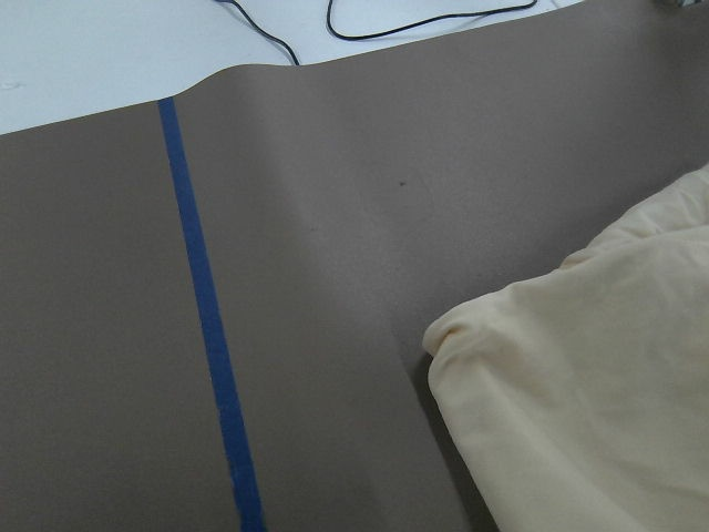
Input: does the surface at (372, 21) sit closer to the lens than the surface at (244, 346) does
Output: no
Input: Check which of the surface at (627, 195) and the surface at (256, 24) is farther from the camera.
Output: surface at (256, 24)
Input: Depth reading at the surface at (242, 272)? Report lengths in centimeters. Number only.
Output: 26.6
